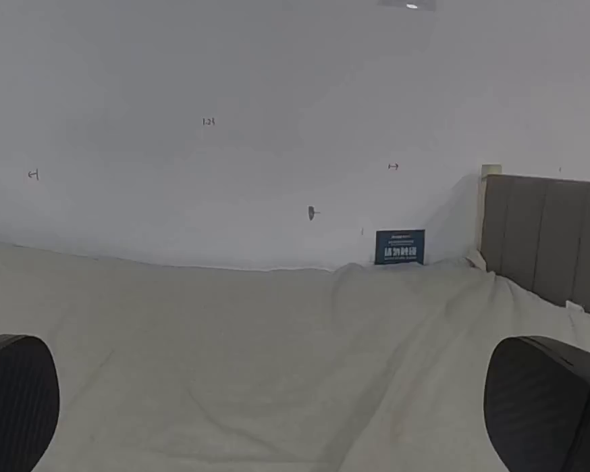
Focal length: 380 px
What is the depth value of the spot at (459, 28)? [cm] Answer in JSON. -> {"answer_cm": 115.3}
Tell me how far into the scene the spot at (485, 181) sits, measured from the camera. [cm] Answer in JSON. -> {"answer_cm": 117.6}
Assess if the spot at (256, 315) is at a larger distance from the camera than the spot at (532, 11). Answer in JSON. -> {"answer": false}
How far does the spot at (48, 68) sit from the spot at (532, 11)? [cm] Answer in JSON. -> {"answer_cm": 187.2}
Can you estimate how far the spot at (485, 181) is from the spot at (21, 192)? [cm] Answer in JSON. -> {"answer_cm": 161.7}
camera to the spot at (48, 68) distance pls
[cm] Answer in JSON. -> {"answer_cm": 106.7}
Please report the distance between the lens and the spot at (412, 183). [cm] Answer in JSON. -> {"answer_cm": 124.9}
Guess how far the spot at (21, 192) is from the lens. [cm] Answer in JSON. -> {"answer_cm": 114.8}
